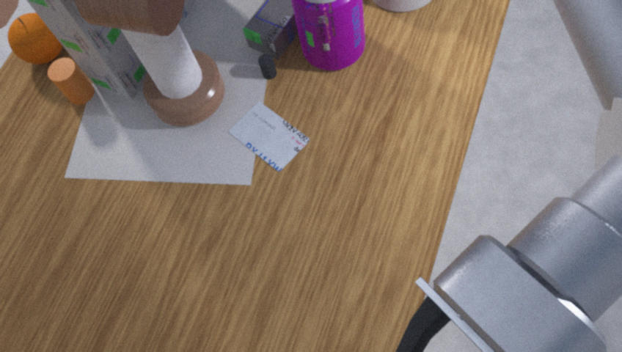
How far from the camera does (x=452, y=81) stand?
0.707 m

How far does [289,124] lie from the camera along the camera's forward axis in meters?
0.708

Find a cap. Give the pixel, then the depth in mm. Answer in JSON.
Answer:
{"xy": [267, 67], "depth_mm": 717}

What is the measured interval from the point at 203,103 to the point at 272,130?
0.086m

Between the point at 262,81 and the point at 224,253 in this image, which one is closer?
the point at 224,253

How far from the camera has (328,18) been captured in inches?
25.29

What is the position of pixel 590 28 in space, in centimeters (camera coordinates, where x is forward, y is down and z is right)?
(38.8, -9.6, 18.2)

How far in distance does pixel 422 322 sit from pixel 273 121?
0.380 meters

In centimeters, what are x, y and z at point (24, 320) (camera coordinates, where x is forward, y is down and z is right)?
(64.6, 15.7, -31.0)

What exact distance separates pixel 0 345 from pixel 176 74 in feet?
1.136

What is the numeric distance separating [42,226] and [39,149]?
0.107 meters

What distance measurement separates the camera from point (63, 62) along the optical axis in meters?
0.725

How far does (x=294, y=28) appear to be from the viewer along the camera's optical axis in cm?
75.0

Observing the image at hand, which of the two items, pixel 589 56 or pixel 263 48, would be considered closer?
pixel 589 56

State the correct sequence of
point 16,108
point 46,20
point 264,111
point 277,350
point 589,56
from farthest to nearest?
point 16,108
point 264,111
point 46,20
point 277,350
point 589,56

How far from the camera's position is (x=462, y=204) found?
1575 mm

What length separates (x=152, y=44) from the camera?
0.612 metres

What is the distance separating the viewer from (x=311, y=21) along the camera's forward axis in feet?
2.140
